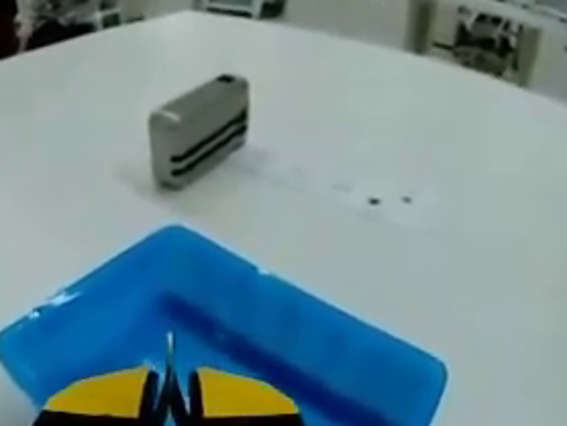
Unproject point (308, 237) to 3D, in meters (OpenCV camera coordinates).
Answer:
(0.019, 0.018, 0.323)

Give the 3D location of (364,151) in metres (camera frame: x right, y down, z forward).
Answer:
(0.085, -0.061, 0.443)

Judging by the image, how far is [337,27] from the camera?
2.442 m

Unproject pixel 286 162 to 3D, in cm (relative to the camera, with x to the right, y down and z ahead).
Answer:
(0.3, -4.8, 40.9)

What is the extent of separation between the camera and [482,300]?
0.932 ft

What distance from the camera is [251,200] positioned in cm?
35.1

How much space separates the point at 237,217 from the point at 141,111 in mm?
228

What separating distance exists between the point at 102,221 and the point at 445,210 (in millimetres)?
289

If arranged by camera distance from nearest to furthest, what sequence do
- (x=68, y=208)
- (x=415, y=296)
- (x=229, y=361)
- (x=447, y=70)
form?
(x=229, y=361)
(x=415, y=296)
(x=68, y=208)
(x=447, y=70)

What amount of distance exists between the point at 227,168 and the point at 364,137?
16.9 cm

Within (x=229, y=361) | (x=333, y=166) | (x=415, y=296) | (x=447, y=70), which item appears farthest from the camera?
(x=447, y=70)

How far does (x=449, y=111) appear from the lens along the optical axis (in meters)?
0.572

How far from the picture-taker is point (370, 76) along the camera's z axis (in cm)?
65.4

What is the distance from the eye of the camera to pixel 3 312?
21.9 cm

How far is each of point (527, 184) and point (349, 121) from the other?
224 mm

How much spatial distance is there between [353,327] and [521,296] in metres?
0.179

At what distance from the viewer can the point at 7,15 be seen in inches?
74.43

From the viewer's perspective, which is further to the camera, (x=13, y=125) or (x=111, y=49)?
(x=111, y=49)

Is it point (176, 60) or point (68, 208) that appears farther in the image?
point (176, 60)

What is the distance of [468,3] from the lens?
2.314 metres

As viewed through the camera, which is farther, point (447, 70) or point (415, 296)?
point (447, 70)

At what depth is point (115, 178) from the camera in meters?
0.354

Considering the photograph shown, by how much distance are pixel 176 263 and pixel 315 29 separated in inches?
101.33
